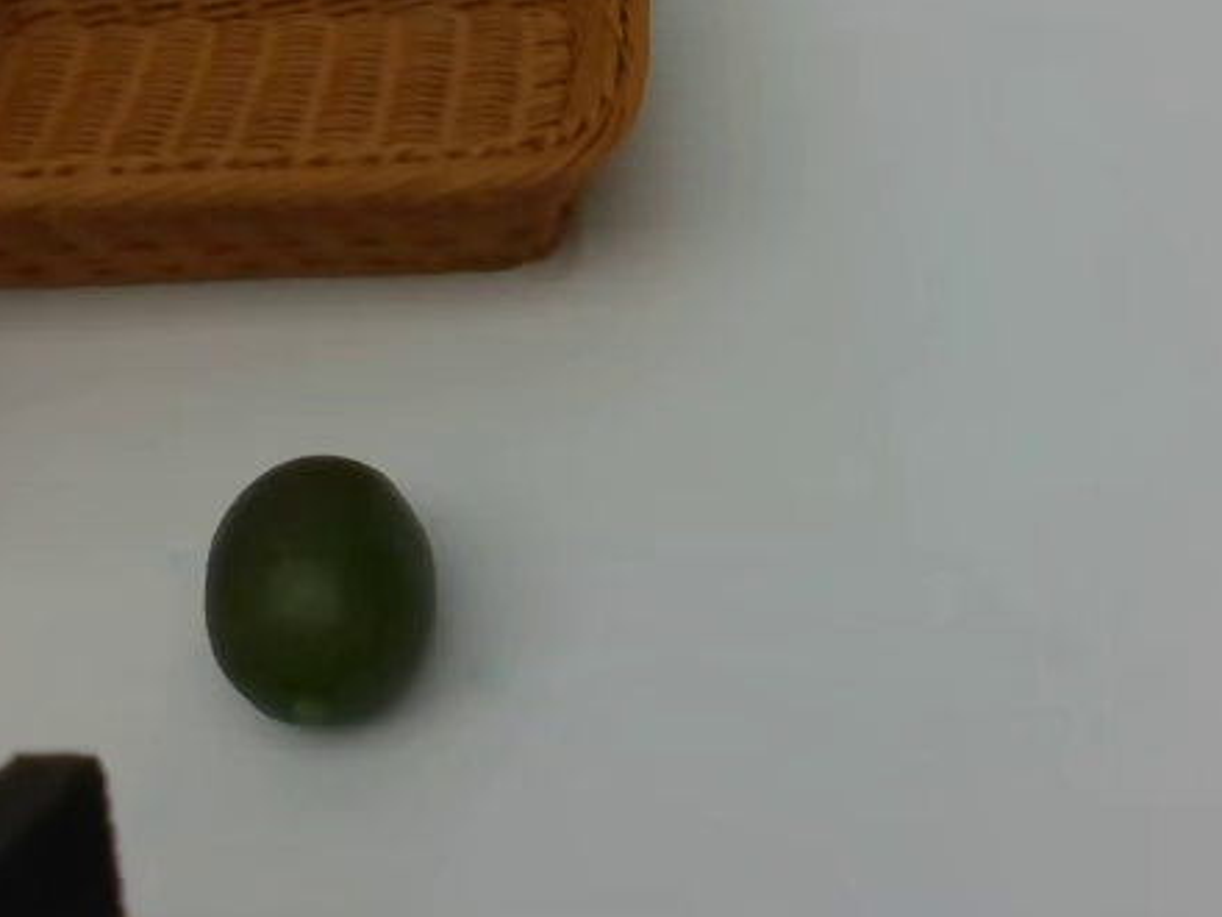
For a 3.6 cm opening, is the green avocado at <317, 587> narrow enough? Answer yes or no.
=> No.
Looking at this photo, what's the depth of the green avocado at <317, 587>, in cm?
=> 40.8 cm.
